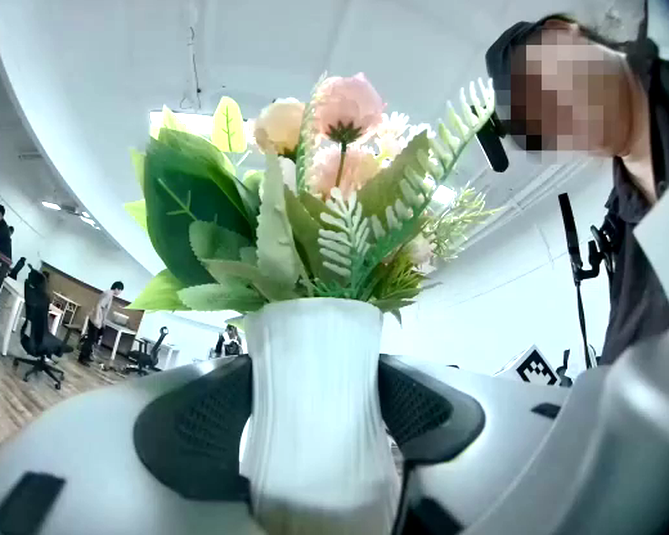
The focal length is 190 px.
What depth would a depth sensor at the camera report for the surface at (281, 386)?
about 6.3cm

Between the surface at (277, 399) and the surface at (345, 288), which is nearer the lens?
the surface at (277, 399)

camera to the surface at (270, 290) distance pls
about 8.1cm

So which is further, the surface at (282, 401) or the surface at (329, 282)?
the surface at (329, 282)

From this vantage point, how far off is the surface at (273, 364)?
about 6.6cm

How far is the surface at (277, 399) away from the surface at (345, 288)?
about 5.3cm

